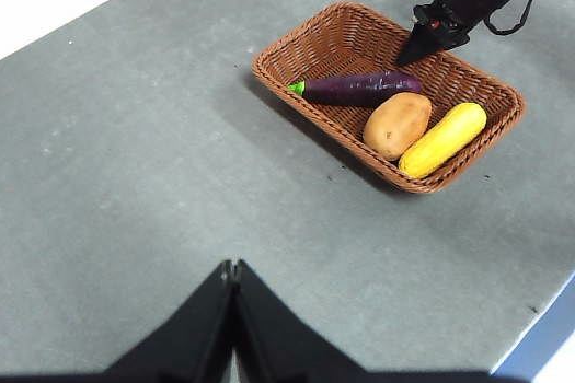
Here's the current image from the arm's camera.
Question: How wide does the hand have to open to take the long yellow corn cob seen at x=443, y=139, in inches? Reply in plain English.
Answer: Side to side, the width of the long yellow corn cob seen at x=443, y=139 is about 1.5in.

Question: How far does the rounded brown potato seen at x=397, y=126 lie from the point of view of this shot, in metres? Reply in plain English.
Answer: The rounded brown potato seen at x=397, y=126 lies at roughly 0.567m from the camera.

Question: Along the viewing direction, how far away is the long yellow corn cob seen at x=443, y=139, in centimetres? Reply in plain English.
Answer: The depth of the long yellow corn cob seen at x=443, y=139 is 55.0cm.

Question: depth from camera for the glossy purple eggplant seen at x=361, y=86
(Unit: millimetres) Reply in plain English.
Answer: Along the camera's viewing axis, the glossy purple eggplant seen at x=361, y=86 is 628mm out.

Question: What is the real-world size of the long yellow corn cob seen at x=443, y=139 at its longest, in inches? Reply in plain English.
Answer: At full length, the long yellow corn cob seen at x=443, y=139 measures close to 4.6in.

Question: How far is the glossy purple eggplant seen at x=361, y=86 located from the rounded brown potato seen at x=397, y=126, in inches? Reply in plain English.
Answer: In the real scene, the glossy purple eggplant seen at x=361, y=86 and the rounded brown potato seen at x=397, y=126 are separated by 3.4in, point to point.

